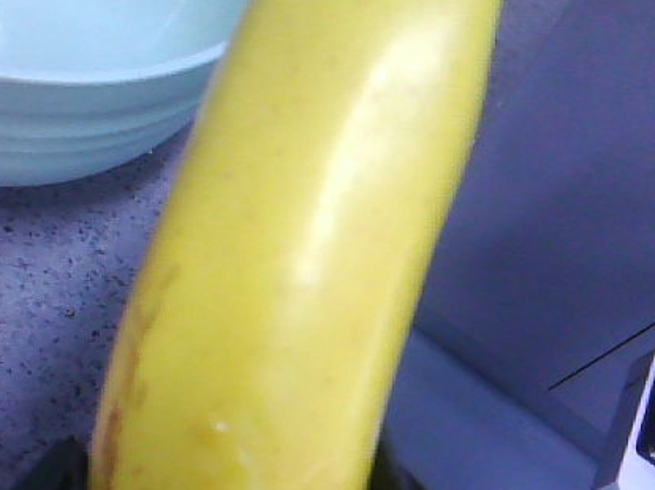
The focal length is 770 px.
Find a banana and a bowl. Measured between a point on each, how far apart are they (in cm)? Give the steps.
Banana: at (268, 320), depth ≈ 9.6 cm
Bowl: at (0, 87), depth ≈ 18.3 cm
Offset across the image ≈ 8.1 cm
Depth offset = 18.3 - 9.6 = 8.7 cm
Total distance = sqrt(offset across the image^2 + depth offset^2) = sqrt(8.1^2 + 8.7^2) = 11.9 cm
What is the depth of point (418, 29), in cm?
10.5
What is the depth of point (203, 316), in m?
0.097
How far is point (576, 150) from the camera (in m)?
1.004
